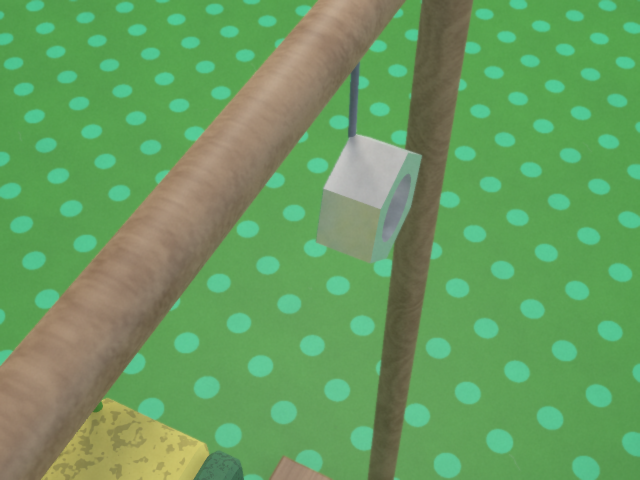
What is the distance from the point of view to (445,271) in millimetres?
764

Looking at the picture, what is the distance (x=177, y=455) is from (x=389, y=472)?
39.5 cm

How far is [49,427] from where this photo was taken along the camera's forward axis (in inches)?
5.39

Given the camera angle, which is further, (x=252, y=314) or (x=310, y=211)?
(x=310, y=211)

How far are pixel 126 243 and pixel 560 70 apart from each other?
851mm

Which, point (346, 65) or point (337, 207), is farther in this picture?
point (337, 207)

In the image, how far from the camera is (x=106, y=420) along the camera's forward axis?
0.16 m

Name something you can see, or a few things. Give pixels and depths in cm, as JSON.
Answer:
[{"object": "nut", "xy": [367, 198], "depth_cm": 23.6}]

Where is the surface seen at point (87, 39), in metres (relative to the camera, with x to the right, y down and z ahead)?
(-0.252, -0.217, 0.963)

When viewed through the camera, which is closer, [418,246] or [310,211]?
[418,246]

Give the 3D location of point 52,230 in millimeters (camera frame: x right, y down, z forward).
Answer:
(-238, -8, 790)

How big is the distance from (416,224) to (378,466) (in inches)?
8.70

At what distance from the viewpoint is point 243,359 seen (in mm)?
706

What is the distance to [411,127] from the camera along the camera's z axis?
1.059ft

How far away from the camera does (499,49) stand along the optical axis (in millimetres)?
958

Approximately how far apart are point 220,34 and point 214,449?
0.49 metres

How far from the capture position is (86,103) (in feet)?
2.94

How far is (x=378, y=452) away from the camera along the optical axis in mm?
515
